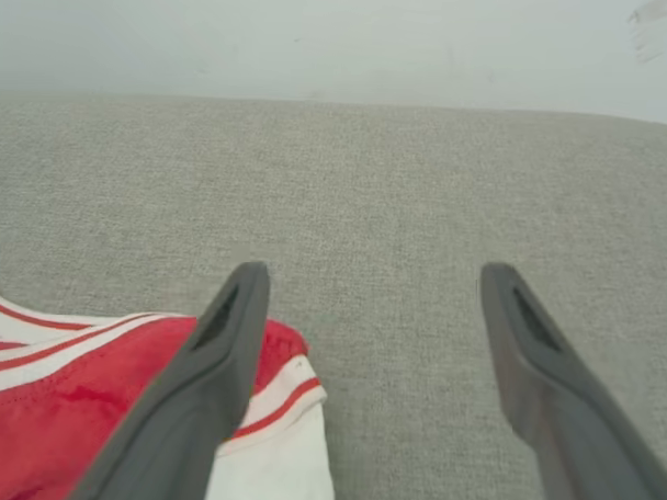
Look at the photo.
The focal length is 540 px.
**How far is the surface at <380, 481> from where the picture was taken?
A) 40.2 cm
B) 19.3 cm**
B)

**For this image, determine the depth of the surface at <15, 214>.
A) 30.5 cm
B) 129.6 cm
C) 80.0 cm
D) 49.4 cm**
A)

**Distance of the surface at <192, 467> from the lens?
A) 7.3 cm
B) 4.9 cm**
A)

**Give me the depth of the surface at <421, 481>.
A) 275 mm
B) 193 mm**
B)

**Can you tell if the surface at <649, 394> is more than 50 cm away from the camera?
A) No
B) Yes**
A)

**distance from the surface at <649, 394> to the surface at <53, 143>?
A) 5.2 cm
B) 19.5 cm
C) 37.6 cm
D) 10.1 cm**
C)

